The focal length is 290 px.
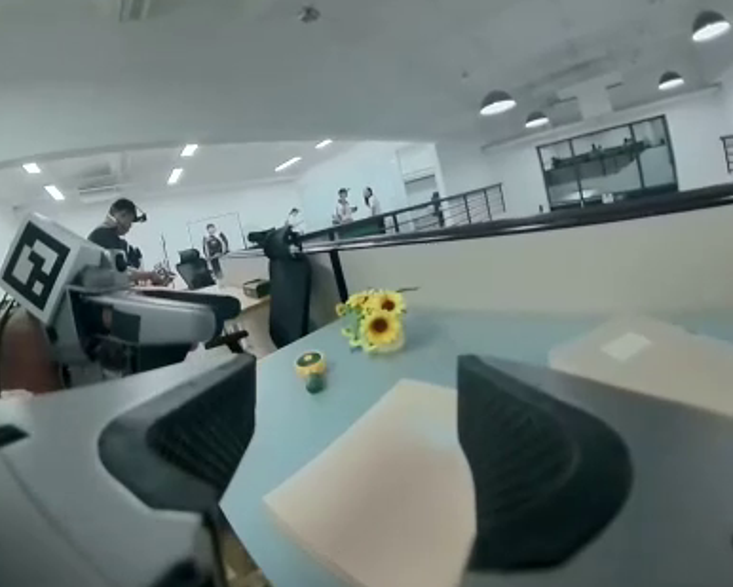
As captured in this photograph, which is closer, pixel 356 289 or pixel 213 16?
pixel 356 289

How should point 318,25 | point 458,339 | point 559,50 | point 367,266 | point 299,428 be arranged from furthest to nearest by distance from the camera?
point 559,50 > point 318,25 > point 367,266 > point 458,339 > point 299,428

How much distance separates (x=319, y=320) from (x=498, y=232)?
3.337 feet

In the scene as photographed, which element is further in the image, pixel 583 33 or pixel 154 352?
pixel 583 33

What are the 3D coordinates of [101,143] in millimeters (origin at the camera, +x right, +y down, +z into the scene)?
(-2248, -1105, 1599)

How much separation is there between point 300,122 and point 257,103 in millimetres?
596

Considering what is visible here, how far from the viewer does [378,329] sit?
744mm

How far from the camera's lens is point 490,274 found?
83.0 cm

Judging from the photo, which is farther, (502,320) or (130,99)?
(130,99)

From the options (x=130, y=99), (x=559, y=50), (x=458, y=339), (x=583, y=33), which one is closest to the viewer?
(x=458, y=339)

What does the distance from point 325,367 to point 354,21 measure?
12.384 ft

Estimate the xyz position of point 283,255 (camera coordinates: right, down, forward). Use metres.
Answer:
(-0.382, -0.166, 1.283)

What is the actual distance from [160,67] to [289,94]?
1.457 meters

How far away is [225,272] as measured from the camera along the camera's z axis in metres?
2.374

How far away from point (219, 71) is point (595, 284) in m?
3.310

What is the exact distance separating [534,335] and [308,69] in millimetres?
3568

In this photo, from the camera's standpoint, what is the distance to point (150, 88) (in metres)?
1.706

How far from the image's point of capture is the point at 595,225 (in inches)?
23.14

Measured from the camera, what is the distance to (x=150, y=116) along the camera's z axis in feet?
5.935

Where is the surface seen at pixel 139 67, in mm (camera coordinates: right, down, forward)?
(-2065, -1878, 1557)

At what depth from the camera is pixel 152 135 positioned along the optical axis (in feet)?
6.186

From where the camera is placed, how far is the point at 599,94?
12.703 ft

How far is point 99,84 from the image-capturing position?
139.0 centimetres
